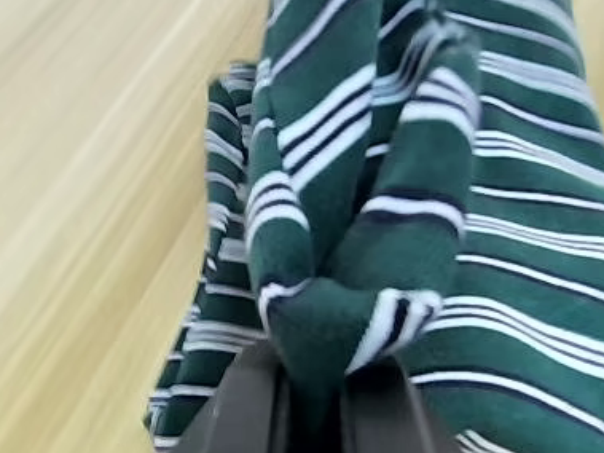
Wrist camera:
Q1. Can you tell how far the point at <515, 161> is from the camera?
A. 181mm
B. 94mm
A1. A

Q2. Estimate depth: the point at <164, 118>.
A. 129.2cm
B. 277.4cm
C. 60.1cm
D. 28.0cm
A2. D

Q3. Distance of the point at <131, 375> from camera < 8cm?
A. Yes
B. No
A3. B

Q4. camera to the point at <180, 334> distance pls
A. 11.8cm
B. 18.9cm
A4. B

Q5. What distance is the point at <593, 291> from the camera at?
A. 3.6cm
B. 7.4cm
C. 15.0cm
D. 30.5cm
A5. C

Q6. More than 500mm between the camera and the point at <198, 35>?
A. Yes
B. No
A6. B

